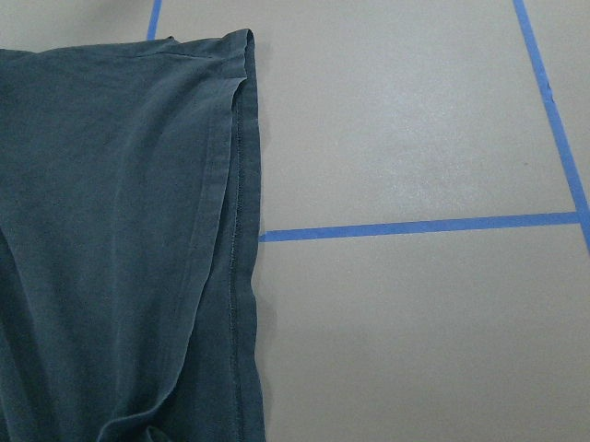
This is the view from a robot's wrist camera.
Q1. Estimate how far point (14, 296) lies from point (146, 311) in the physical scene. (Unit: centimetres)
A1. 12.4 centimetres

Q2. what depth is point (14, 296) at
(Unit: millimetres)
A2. 367 millimetres

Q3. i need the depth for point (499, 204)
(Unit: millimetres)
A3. 348 millimetres

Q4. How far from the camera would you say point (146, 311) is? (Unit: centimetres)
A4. 34.5 centimetres

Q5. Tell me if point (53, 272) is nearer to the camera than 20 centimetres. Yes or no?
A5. no

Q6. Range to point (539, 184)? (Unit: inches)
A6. 13.8 inches

